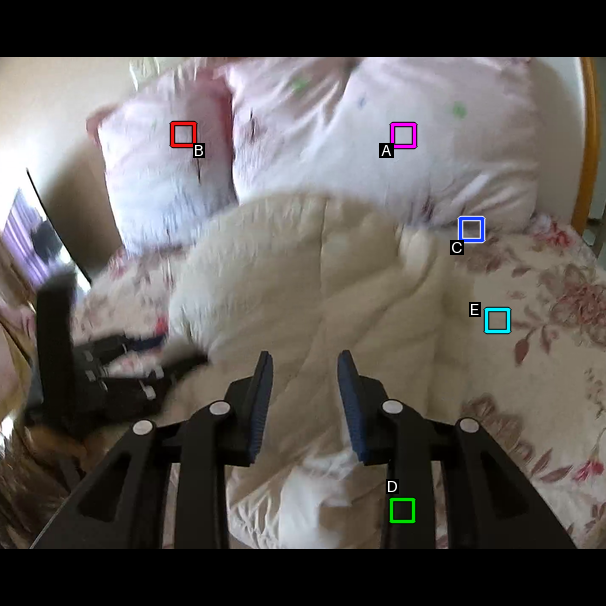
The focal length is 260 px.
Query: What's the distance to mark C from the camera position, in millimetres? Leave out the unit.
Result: 341
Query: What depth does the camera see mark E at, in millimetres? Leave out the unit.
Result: 234
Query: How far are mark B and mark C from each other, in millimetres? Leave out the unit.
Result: 522
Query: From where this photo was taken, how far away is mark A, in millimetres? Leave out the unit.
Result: 264
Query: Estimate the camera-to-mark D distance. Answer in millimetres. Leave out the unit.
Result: 42
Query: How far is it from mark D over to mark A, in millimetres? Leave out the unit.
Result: 358
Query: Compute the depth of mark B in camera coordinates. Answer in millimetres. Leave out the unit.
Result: 363
